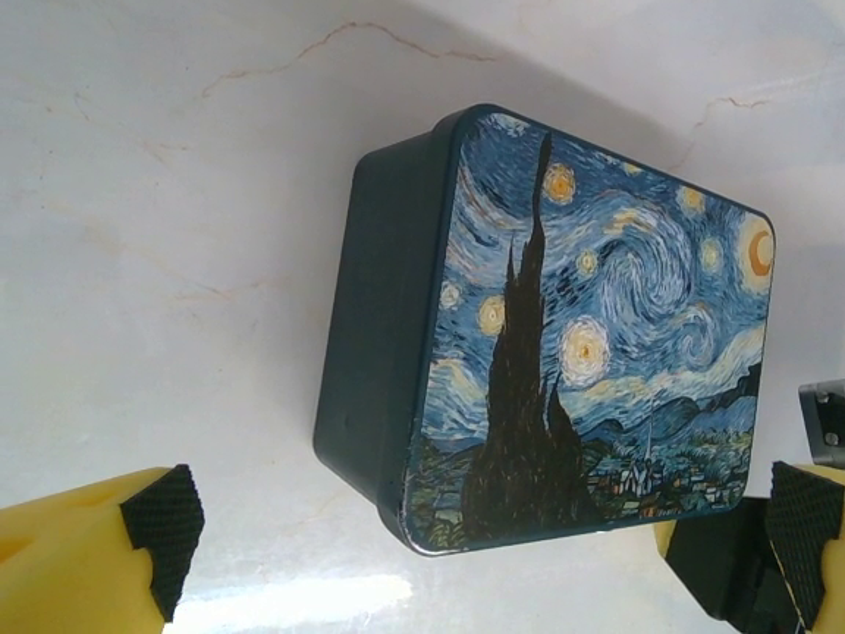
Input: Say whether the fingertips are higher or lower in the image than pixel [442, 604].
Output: The fingertips are higher in the image.
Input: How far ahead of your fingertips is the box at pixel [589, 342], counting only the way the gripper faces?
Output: It's 0.093 metres.
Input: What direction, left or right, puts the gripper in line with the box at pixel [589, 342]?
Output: I'm going with right.
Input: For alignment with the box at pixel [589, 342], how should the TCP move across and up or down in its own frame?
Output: Move 0.036 metres to the right and 0.031 metres down.
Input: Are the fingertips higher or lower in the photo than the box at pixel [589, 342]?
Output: The fingertips are lower in the photo.
